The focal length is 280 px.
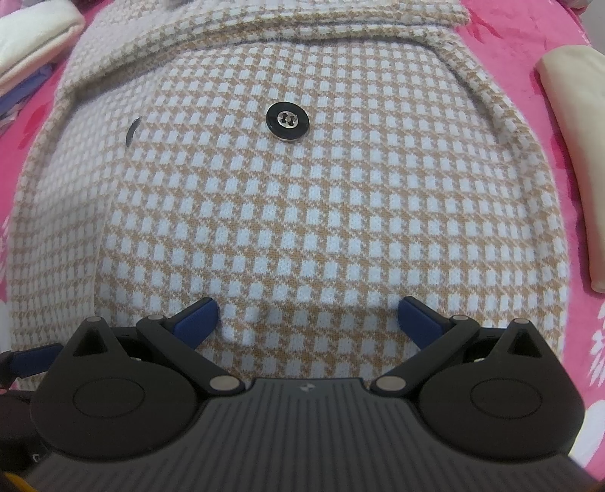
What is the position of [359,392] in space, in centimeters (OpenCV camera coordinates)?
(1.3, 3.4, 5.8)

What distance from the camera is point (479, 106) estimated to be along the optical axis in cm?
19.5

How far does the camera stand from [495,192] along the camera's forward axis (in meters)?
0.177

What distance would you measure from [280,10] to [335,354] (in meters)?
0.273

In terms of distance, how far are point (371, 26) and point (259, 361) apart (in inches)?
11.36

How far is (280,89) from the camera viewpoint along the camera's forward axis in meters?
0.195

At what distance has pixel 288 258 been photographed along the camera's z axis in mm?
167

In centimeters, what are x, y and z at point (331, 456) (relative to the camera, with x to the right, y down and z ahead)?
(0.5, 3.8, 4.0)

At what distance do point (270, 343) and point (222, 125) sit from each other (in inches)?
5.77

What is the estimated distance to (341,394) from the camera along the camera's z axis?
2.27 inches

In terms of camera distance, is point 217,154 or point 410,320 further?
point 217,154

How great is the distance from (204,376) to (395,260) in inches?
5.22

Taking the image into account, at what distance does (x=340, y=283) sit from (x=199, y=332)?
84 mm

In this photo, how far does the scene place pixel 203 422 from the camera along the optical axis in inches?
1.83

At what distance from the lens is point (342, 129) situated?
18.9 cm

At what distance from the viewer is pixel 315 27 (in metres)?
0.203

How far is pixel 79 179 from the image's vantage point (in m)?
0.195

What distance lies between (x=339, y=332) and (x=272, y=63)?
0.206 meters

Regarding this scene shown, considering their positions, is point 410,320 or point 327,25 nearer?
point 410,320

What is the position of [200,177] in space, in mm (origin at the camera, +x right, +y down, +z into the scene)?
(-66, -42, 174)
